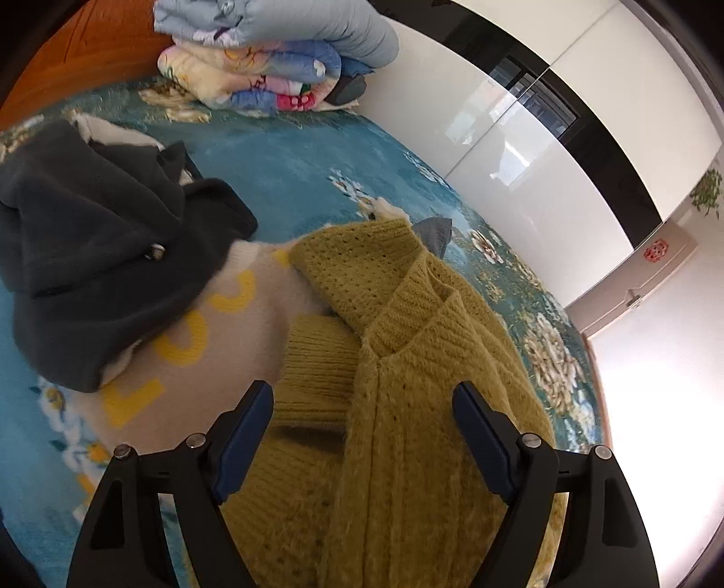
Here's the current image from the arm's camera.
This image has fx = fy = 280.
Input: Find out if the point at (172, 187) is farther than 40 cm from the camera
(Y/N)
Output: N
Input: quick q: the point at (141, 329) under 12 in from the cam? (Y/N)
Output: Y
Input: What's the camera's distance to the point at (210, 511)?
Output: about 4.5 cm
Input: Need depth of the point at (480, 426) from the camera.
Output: about 8.5 cm
